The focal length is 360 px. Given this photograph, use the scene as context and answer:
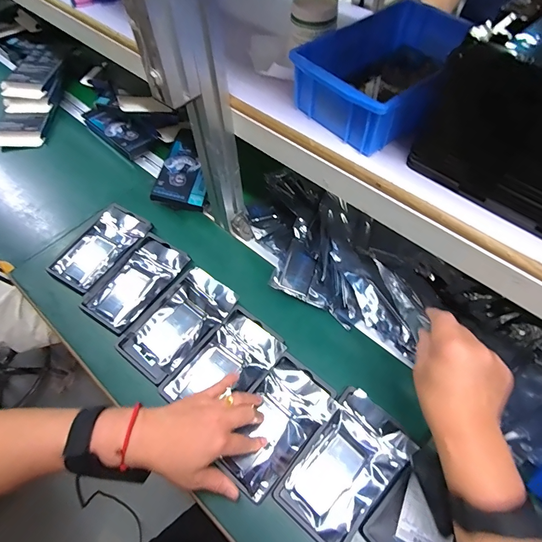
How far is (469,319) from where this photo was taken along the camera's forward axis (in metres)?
0.492

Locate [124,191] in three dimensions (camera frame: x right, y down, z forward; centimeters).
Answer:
(-26.8, -14.6, 66.1)

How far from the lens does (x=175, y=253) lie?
0.579 metres

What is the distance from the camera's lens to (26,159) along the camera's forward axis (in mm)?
723

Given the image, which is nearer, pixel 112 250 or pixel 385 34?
pixel 385 34

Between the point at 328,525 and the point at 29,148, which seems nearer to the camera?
the point at 328,525

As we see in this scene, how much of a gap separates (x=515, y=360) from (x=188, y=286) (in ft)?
1.483

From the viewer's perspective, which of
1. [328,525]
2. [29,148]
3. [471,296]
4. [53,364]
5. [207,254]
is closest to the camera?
[328,525]

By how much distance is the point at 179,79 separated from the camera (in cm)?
38.1

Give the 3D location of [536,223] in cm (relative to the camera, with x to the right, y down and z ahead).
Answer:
(23.4, -4.2, 31.8)

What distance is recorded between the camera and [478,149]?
1.043 ft

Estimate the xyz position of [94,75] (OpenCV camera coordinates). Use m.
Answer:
(-0.391, -0.431, 0.796)

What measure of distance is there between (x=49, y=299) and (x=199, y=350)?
0.847 feet

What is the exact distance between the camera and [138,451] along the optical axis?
352 millimetres

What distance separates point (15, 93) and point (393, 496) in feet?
3.315

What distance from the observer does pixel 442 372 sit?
0.320 m

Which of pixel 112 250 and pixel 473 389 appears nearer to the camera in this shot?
pixel 473 389

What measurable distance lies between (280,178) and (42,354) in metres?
0.989

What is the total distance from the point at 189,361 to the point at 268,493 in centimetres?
18.6

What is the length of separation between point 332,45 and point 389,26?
94 millimetres

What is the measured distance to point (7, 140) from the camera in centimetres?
74.1

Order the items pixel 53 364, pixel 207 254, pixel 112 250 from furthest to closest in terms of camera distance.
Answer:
1. pixel 53 364
2. pixel 207 254
3. pixel 112 250

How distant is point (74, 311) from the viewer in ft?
1.731
